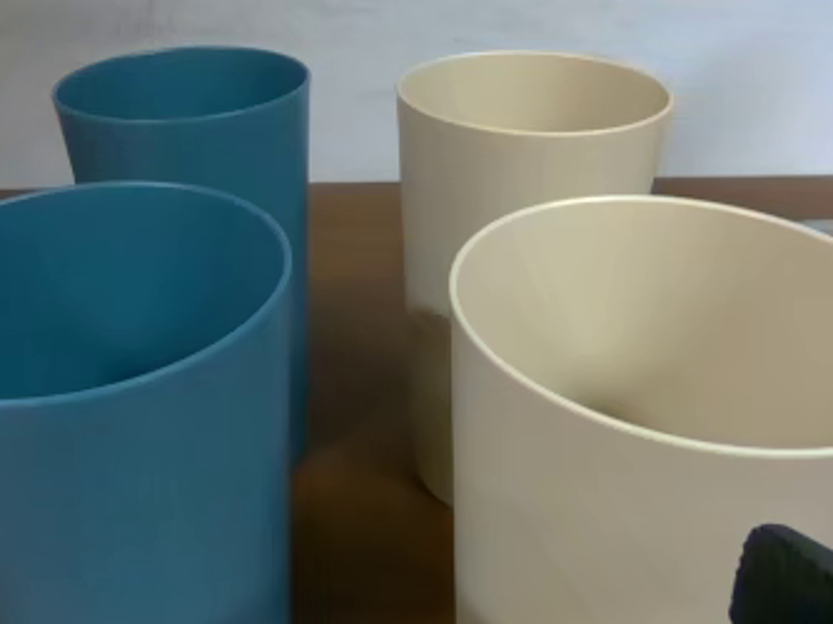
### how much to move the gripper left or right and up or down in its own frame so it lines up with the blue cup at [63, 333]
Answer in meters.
0.075 meters to the left and 0.030 meters down

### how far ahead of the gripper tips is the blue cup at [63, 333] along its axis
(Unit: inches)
about 4.4 inches

